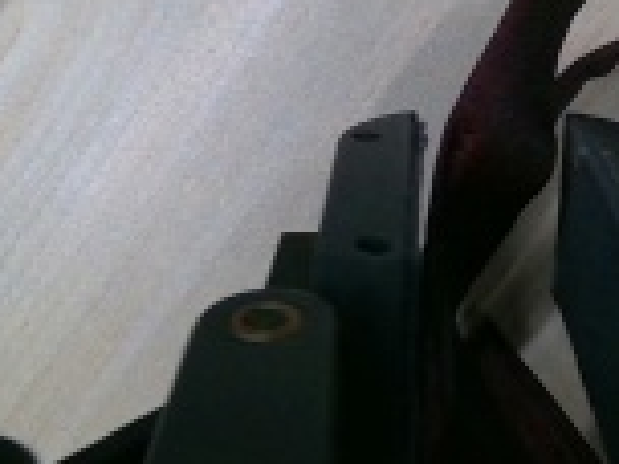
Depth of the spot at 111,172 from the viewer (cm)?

13.7

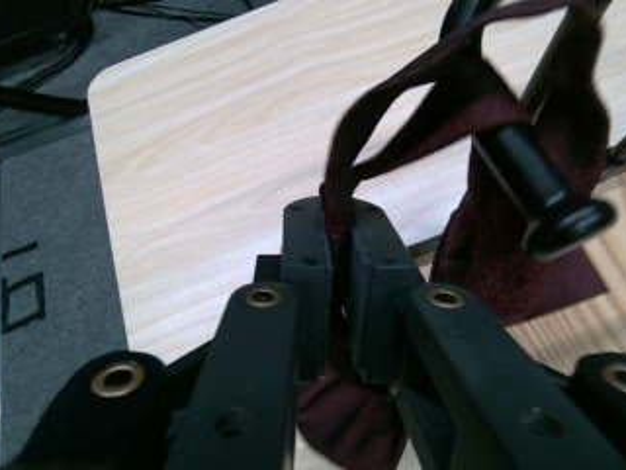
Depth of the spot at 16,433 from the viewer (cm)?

86.4

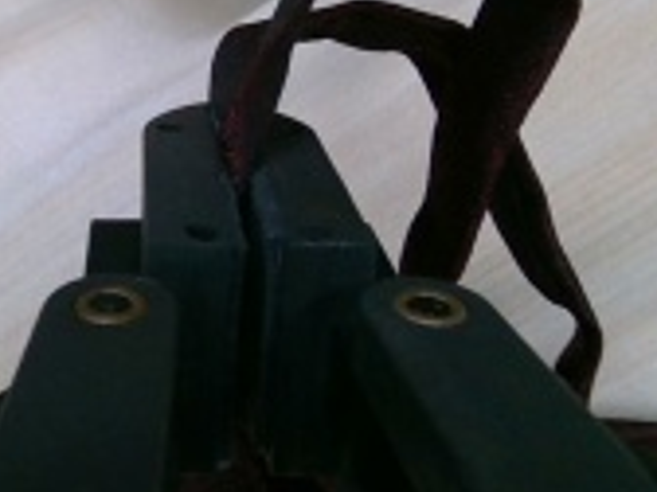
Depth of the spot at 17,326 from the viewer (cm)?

18.8

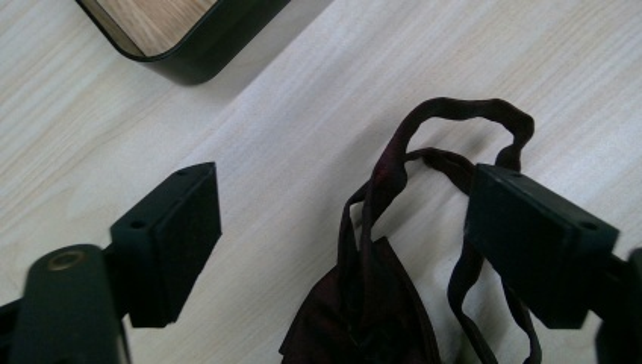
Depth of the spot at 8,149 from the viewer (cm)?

15.9

